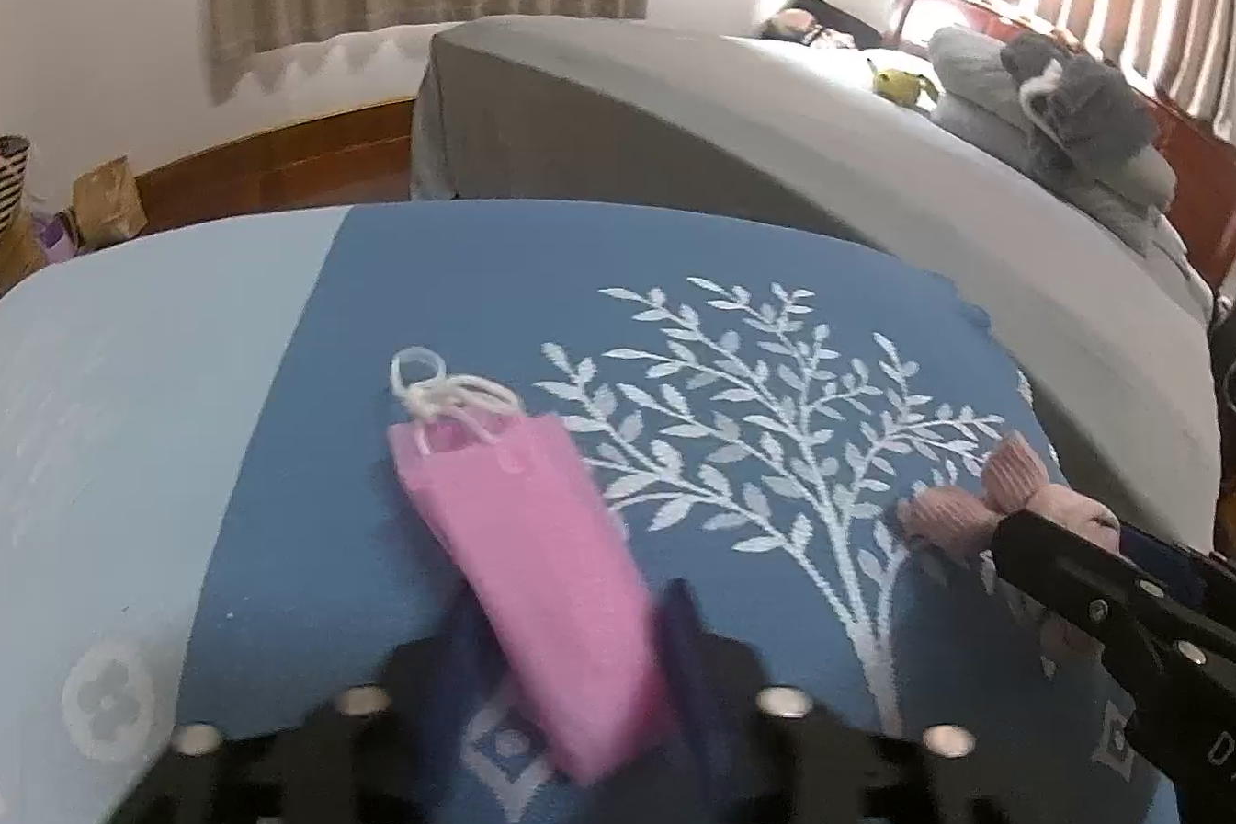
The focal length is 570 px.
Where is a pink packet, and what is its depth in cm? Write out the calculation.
Location: (501, 486)
Edge pixels: (470, 584), (607, 509)
Apparent size = √((607 − 470)² + (584 − 509)²) = 156 px
Physical size ≈ 3.3 cm
Depth = focal length × physical size ÷ apparent size = 570 × 3.3 ÷ 156 = 12.1 cm
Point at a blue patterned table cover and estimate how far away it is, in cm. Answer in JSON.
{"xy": [143, 510], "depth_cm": 13.1}
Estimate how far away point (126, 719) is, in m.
0.093
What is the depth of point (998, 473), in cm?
12.0
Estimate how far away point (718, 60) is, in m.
0.913
